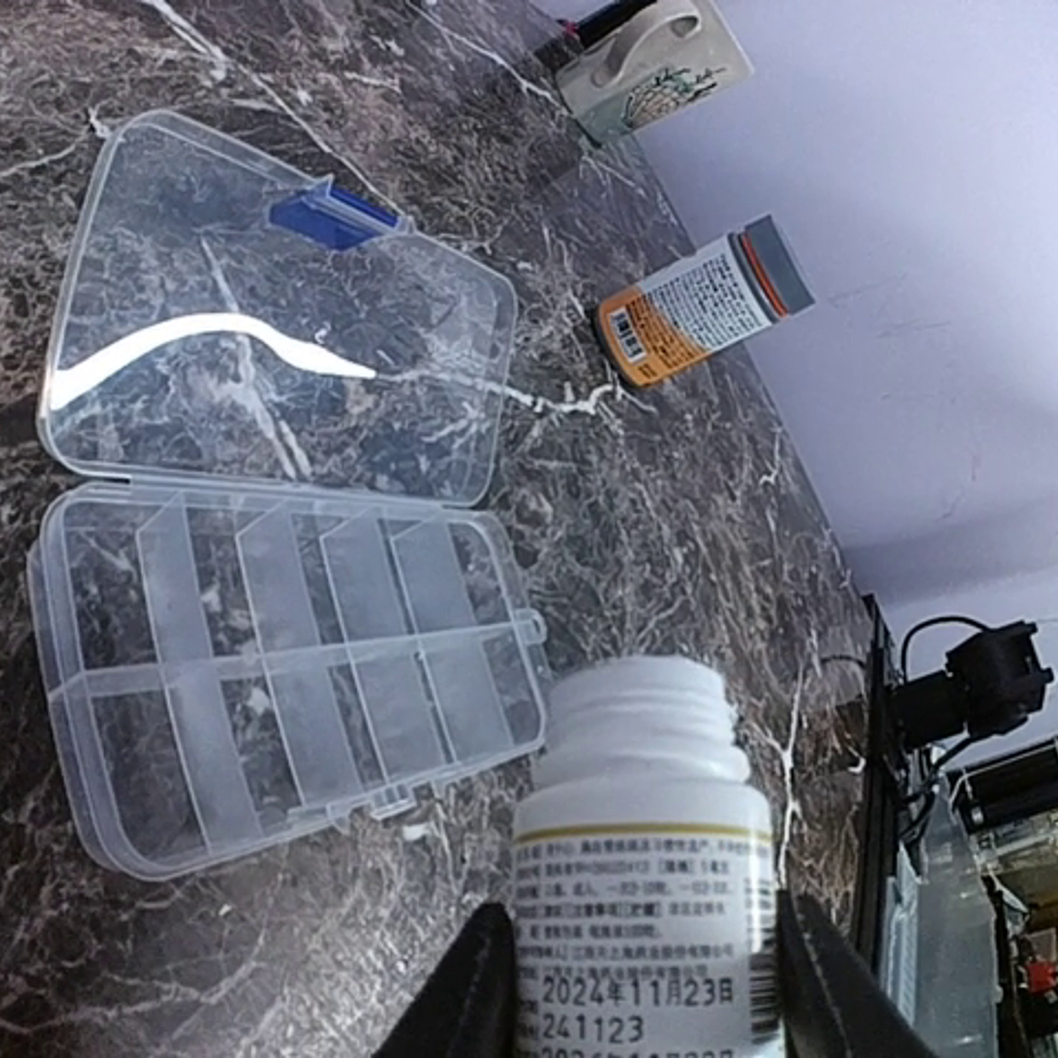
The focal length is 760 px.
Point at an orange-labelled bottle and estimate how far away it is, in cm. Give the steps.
Position in the image: (695, 298)
Opposite edges: (677, 261), (722, 350)
Span in the image = sqrt((722 - 677)**2 + (350 - 261)**2) = 100 px
Real span ~ 5.0 cm
Depth = focal length * real span / span in the image = 760 * 5.0 / 100 = 38.0 cm
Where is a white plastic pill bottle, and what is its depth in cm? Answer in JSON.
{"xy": [644, 860], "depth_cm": 7.7}
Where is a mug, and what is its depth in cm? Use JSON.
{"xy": [651, 62], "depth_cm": 48.8}
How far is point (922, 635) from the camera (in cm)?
86.1
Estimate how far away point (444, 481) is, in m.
0.225
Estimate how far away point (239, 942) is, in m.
0.111
